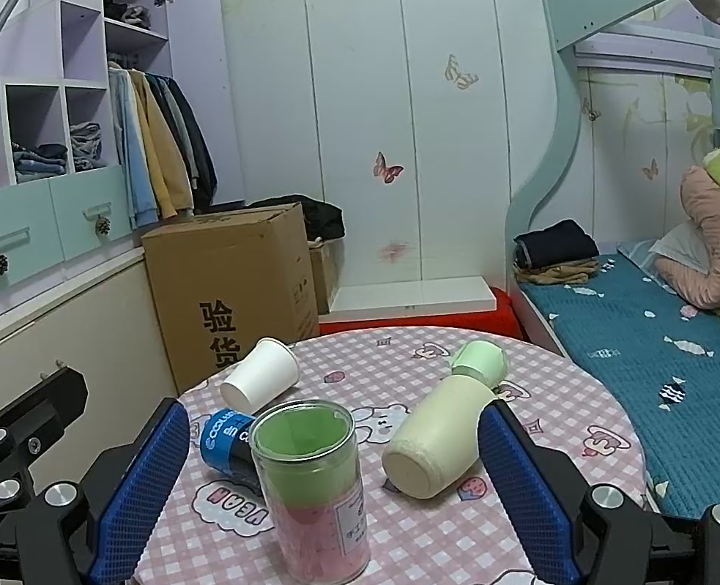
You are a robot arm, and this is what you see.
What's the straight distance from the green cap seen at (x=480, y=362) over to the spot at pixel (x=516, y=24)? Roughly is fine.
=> Roughly 168 cm.
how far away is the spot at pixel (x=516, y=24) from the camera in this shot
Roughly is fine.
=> Its depth is about 156 cm.
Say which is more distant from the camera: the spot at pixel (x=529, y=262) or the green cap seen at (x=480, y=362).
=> The spot at pixel (x=529, y=262), I'd say.
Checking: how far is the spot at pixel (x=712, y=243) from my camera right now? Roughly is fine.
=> It's 118 cm away.
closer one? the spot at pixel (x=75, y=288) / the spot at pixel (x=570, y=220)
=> The spot at pixel (x=75, y=288) is closest.
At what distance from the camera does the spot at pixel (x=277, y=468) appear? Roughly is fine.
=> 25 cm from the camera.
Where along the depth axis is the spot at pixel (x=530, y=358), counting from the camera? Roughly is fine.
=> Estimated at 58 cm.
